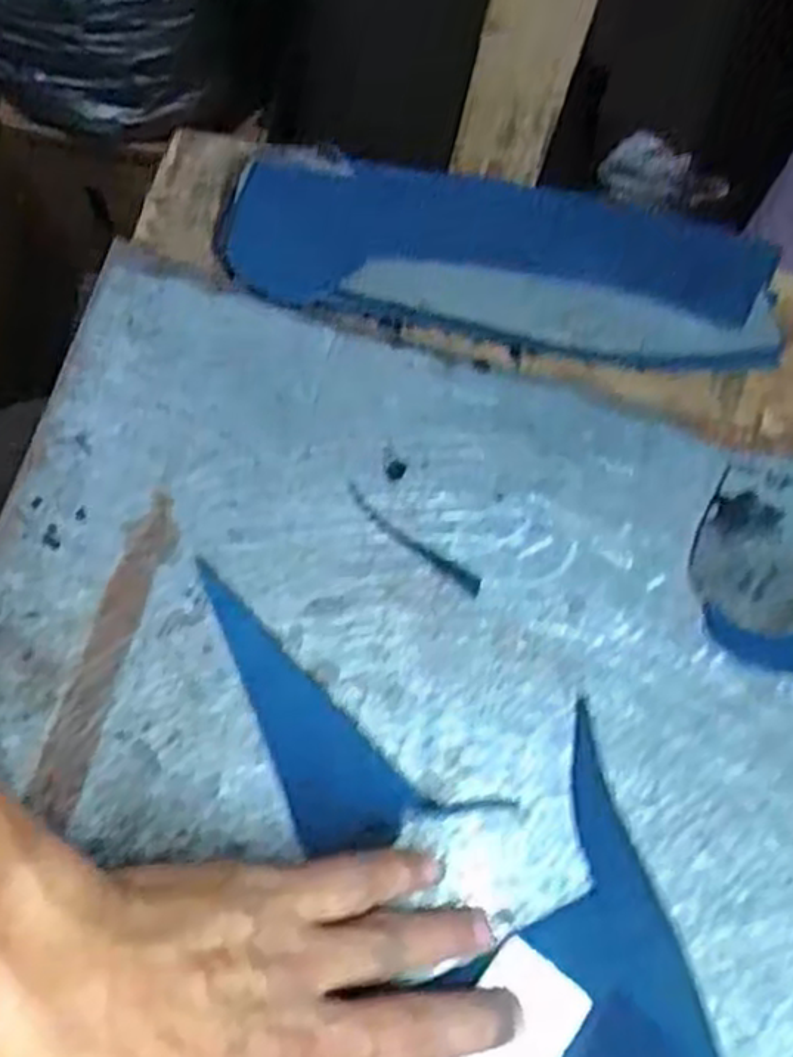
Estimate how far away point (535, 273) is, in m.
0.399
